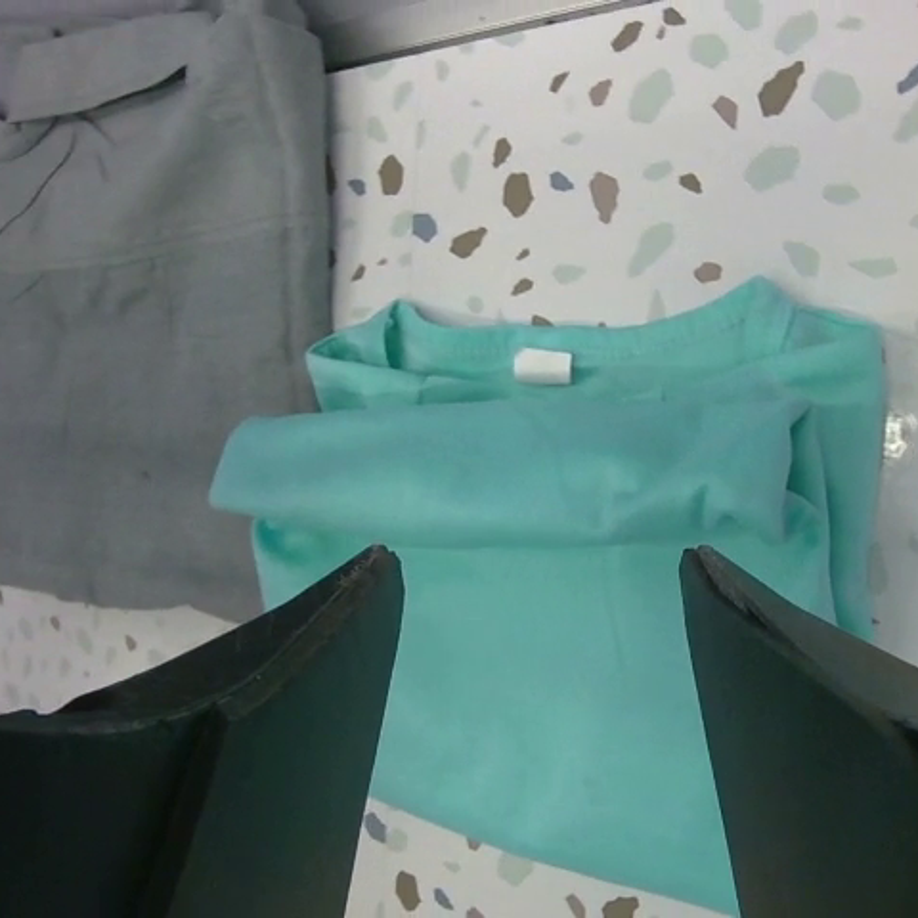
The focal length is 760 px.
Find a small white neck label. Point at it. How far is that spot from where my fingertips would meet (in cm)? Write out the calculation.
Where the fingertips would meet: at (538, 561), depth ≈ 14.9 cm
Small white neck label: at (544, 364), depth ≈ 30.9 cm
Forward = object depth − fingertip depth = 30.9 − 14.9 = 16.0 cm
Right of the fingertips ≈ 0.1 cm
Down from the fingertips ≈ -6.1 cm
Straight-line distance = √(forward² + right² + down²) = √(16.0² + 0.1² + (-6.1)²) = 17.1 cm
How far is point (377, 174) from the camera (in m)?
0.35
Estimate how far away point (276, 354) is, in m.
0.36
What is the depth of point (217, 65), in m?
0.34
